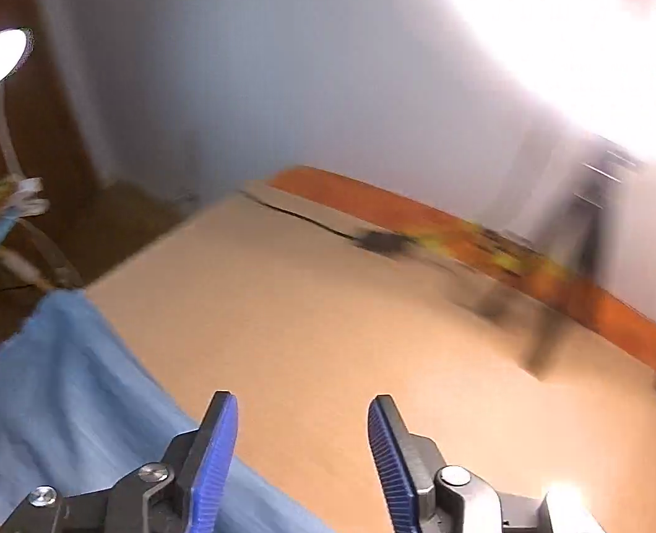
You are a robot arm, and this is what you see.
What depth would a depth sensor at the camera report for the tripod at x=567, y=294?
37.2 cm
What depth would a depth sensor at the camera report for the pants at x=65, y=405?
25.7 cm
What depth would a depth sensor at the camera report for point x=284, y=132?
60.3 cm
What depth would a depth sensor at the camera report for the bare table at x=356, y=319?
36.5 cm
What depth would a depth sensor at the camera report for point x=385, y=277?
41.0 cm
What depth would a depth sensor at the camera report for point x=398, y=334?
34.6 cm
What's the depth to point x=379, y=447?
9.1 cm
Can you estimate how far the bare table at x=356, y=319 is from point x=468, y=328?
10.9 cm
